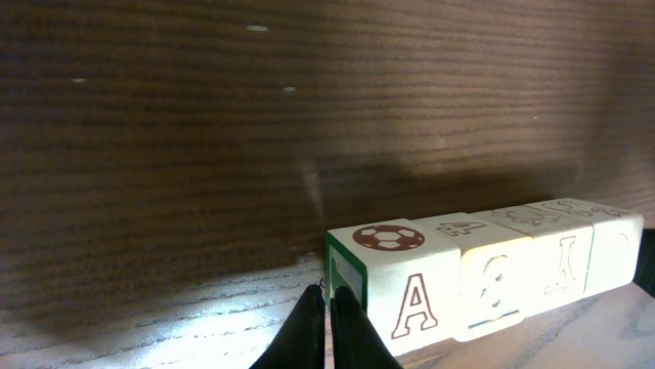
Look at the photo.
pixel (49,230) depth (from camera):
8 centimetres
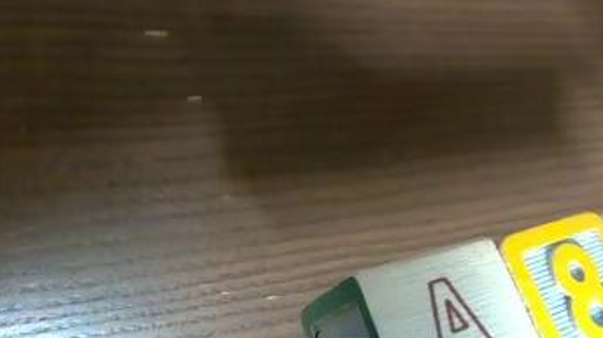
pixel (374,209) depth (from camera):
17 centimetres
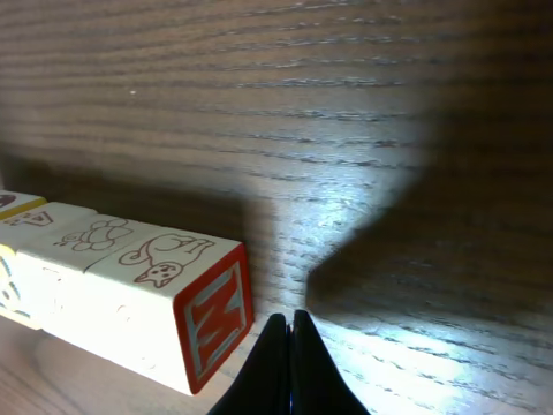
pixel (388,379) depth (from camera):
10 centimetres
